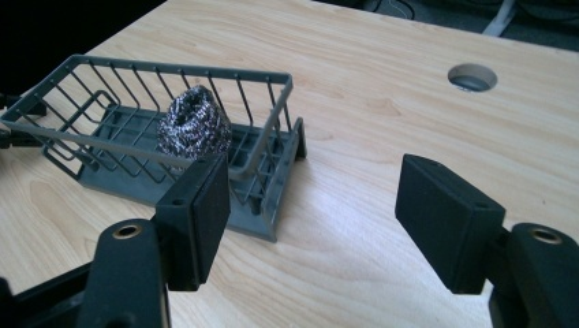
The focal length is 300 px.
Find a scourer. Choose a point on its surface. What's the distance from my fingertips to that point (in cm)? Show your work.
Where the fingertips would meet: pixel (312, 181), depth ≈ 11.2 cm
Scourer: pixel (194, 123), depth ≈ 21.2 cm
Forward = object depth - fingertip depth = 21.2 - 11.2 = 10.0 cm
Right of the fingertips ≈ -7.6 cm
Down from the fingertips ≈ -3.5 cm
Total distance = √(forward² + right² + down²) = √(10.0² + (-7.6)² + (-3.5)²) = 13.0 cm
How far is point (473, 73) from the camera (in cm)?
34.0
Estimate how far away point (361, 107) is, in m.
0.327
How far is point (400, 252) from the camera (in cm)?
23.1
